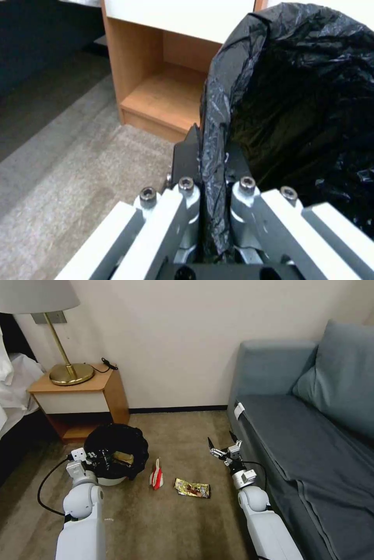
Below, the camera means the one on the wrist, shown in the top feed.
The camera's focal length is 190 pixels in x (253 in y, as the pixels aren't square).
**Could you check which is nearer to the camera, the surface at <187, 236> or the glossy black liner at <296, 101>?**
The surface at <187, 236> is nearer.

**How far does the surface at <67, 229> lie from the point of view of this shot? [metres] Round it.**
Depth: 0.44m.

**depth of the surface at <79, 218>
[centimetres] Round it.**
It's 46cm away.

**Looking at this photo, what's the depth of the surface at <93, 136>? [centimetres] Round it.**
Depth: 63cm.

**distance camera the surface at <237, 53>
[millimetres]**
The surface at <237, 53> sits about 120mm away.

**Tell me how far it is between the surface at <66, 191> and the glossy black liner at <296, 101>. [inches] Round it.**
About 21in, straight-line.

